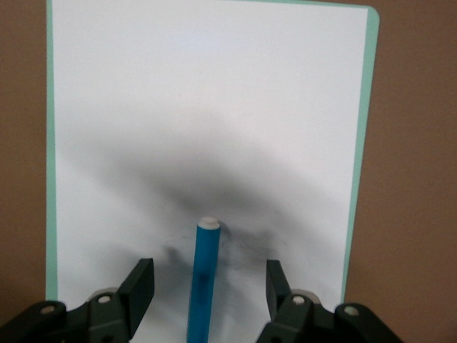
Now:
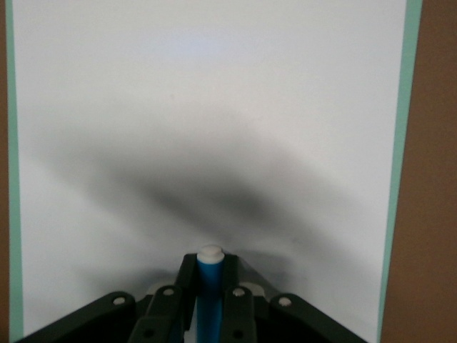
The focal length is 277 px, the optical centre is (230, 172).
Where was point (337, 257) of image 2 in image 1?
[311, 234]
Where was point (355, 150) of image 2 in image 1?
[324, 146]
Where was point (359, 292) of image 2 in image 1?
[330, 263]
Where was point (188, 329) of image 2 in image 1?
on the gripper
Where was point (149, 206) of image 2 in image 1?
[156, 194]
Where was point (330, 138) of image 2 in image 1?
[303, 137]
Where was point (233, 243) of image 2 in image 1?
[224, 224]
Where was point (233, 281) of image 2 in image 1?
on the gripper
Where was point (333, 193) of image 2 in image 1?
[306, 181]
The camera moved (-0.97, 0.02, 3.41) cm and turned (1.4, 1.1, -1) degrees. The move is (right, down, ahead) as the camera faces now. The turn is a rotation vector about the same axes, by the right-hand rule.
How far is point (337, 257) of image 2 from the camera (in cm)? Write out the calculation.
In image 1: (311, 234)
Lens distortion: small
Without the rotation = (311, 234) rotated by (-1.4, -1.1, 1) degrees = (305, 242)
Shift in x = 305 − 337 = -32 px
Pixels from centre = 305 − 230 = 75 px
Depth = (focal length × move right − pixels from centre × move ahead) ÷ shift = (277 × (-0.97) − 75 × 3.41) ÷ (-32) = (-268.69 − 255.75) ÷ (-32) = -524.44 ÷ (-32) = 16.4 cm
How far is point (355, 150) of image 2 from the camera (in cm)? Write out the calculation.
In image 1: (324, 146)
Lens distortion: small
Without the rotation = (324, 146) rotated by (-1.4, -1.1, 1) degrees = (318, 155)
Shift in x = 318 − 355 = -37 px
Pixels from centre = 318 − 230 = 88 px
Depth = (focal length × move right − pixels from centre × move ahead) ÷ shift = (277 × (-0.97) − 88 × 3.41) ÷ (-37) = (-268.69 − 300.08) ÷ (-37) = -568.77 ÷ (-37) = 15.4 cm
